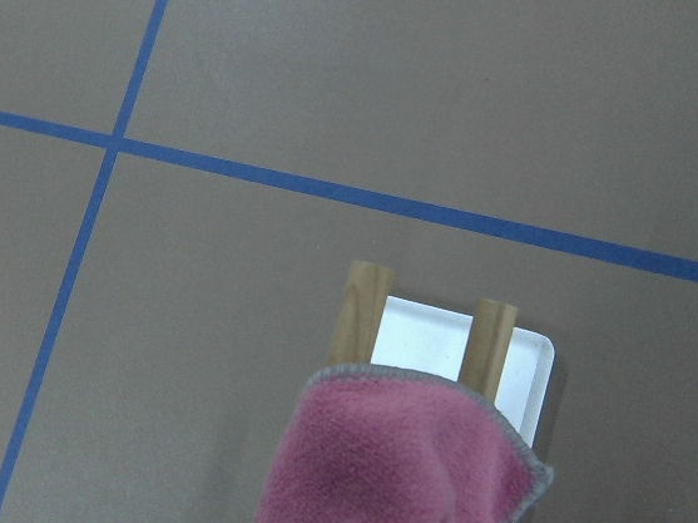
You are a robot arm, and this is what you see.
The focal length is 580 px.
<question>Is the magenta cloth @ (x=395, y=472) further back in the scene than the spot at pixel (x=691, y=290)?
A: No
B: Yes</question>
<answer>A</answer>
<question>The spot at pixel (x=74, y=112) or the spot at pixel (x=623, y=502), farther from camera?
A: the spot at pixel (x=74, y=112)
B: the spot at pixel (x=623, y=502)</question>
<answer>A</answer>
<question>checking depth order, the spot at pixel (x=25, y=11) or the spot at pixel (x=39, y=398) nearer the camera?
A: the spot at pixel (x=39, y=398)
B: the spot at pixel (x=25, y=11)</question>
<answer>A</answer>
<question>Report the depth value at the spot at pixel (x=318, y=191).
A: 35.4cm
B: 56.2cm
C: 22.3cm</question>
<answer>A</answer>
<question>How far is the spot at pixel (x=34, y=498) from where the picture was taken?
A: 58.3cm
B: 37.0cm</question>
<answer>B</answer>
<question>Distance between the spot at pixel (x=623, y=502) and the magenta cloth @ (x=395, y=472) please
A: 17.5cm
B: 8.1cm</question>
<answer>A</answer>
